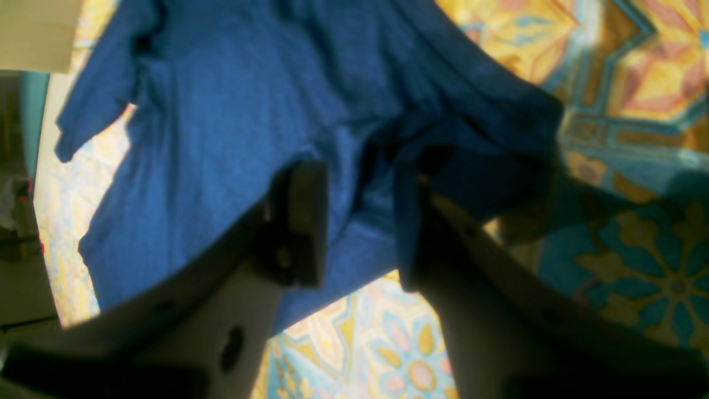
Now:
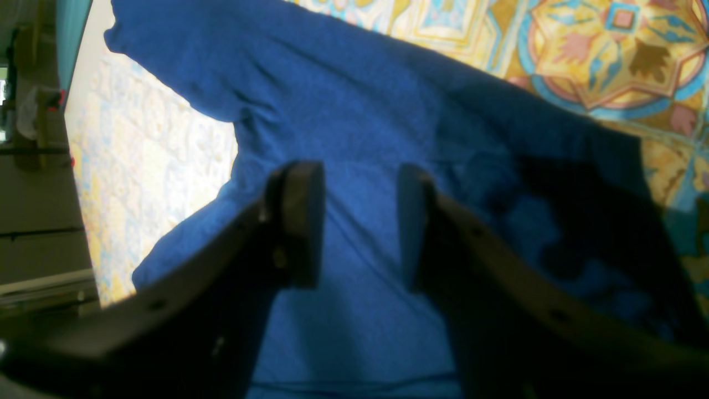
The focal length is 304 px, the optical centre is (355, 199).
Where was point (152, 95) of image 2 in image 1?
[101, 170]
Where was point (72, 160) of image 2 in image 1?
[42, 247]
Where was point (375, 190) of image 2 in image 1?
hidden
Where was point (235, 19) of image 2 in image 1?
[160, 88]
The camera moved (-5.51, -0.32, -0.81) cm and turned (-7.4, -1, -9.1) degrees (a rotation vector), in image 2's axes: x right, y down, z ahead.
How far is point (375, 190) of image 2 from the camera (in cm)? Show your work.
In image 1: hidden, so can't triangulate
Depth by eye ≈ 22.8 cm
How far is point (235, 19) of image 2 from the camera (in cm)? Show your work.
In image 1: (160, 88)
Lens distortion: small
Corrected for the turn = (160, 88) rotated by (7.4, 1, 9.1) degrees = (179, 11)
Disparity in x = 179 - 235 = -56 px
Pixels from centre = 179 - 355 = -176 px
Depth = (focal length × move right - pixels from centre × move ahead) / disparity = (304 × (-5.51) - (-176) × (-0.81)) / (-56) = (-1675.04 - 142.56) / (-56) = -1817.6 / (-56) = 32.5 cm
